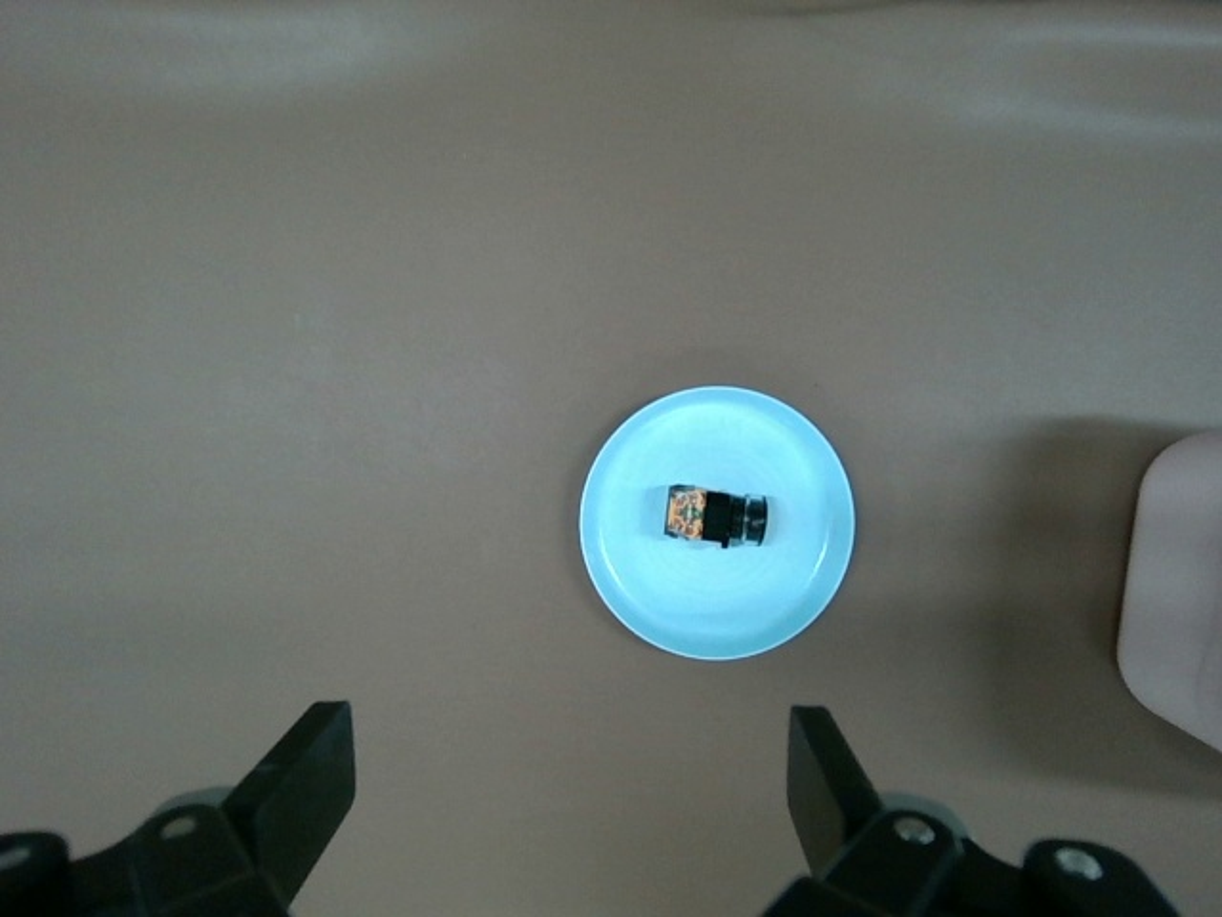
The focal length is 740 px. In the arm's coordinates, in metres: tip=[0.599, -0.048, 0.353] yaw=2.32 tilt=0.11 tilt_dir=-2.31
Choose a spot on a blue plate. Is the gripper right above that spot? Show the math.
Blue plate: at (707, 600)
Where the gripper would land: (609, 568)
Gap right in the image ≈ 0.068 m
Gap up in the image ≈ -0.025 m
Image right, in the arm's axes = (cos(yaw), sin(yaw)) = (cos(2.32), sin(2.32)) = (-0.681, 0.732)
Image up, in the arm's axes = (-sin(yaw), cos(yaw)) = (-0.732, -0.681)
Move = gap right · image right + gap up · image up = 0.068 · (-0.681, 0.732) + (-0.025) · (-0.732, -0.681) = (-0.028, 0.067) m
Target = tip + move = (0.599, -0.048) + (-0.028, 0.067) = (0.571, 0.019) m
Length of the move = √((-0.028)² + 0.067²) = 0.073 m
Lined up (within 0.02 m)? 0.073 ≥ 0.02, so no
